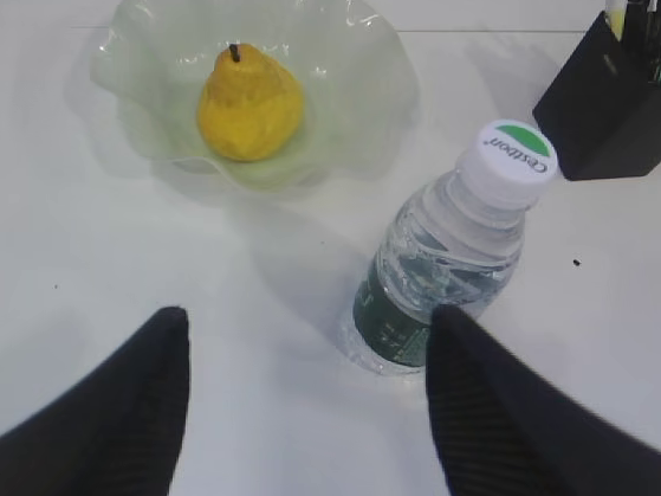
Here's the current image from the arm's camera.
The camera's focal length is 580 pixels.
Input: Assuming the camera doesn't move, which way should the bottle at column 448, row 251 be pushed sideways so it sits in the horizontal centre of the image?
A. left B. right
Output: A
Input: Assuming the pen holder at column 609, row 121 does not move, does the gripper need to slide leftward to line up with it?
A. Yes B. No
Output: B
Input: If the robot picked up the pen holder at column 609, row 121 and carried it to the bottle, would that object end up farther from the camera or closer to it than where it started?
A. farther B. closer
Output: B
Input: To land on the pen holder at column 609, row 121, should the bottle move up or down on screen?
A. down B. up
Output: B
